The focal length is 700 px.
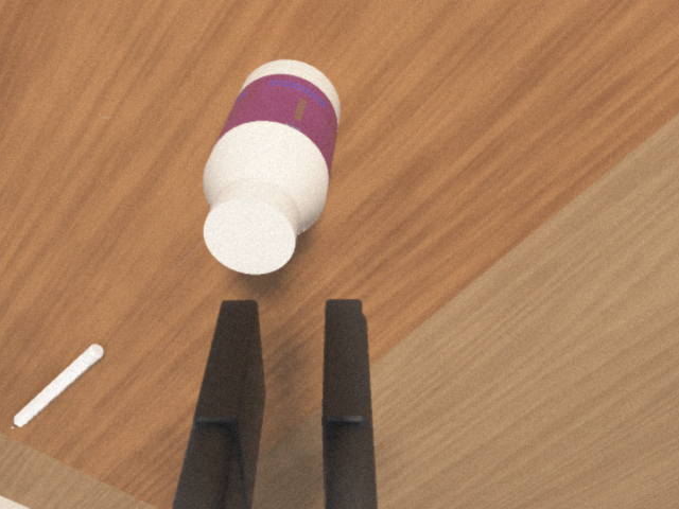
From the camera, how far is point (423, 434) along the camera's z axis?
428 mm

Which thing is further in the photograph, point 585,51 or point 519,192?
point 519,192

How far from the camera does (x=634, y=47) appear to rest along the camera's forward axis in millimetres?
276

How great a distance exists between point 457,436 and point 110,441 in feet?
0.74

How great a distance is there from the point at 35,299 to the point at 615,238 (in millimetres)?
306

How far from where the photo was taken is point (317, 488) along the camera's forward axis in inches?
18.52

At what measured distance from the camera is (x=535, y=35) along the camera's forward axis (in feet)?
0.91

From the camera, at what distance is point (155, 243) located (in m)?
0.35

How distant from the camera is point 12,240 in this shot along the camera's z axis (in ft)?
1.18

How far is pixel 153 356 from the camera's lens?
40.3 cm

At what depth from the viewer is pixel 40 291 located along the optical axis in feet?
1.24

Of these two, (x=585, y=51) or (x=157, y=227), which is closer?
(x=585, y=51)

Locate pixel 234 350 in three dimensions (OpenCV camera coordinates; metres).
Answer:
(-0.018, 0.017, 0.121)

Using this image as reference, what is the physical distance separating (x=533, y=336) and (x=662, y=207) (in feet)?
0.31

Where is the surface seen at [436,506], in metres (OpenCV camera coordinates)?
(0.066, 0.171, 0.472)

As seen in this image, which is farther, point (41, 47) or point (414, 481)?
point (414, 481)

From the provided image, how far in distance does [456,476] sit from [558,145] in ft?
0.79
